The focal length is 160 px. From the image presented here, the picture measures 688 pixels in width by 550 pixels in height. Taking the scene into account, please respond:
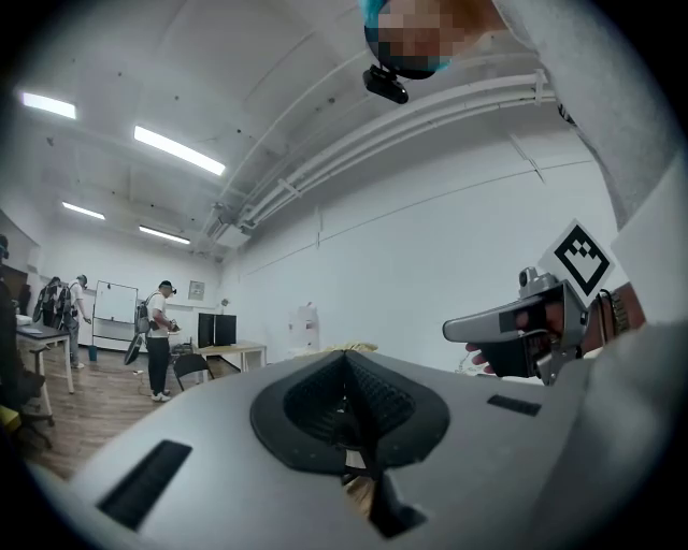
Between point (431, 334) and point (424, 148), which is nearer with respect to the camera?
point (431, 334)

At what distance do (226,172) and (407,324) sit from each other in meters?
3.554

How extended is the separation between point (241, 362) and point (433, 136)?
15.985 ft

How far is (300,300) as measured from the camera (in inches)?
82.62

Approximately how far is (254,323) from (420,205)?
10.394 ft

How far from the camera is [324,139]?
2005mm

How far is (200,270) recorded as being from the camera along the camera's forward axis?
157.11 inches

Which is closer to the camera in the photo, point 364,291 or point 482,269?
point 482,269

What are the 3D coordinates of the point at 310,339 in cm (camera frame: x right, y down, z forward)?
(-36.9, 76.5, 174.6)

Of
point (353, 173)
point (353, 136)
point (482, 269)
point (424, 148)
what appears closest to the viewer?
point (482, 269)

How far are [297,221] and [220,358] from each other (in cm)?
447.1

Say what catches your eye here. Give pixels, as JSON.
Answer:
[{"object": "garment", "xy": [349, 347]}]

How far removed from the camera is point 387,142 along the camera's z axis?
1.340 metres

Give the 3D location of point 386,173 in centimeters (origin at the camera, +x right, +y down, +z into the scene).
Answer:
(51.6, -117.3, 170.7)

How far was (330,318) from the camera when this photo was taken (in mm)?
1762

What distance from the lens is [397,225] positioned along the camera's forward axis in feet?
4.982

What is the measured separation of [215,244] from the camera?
12.680 feet

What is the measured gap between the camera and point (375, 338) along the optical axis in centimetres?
142.6
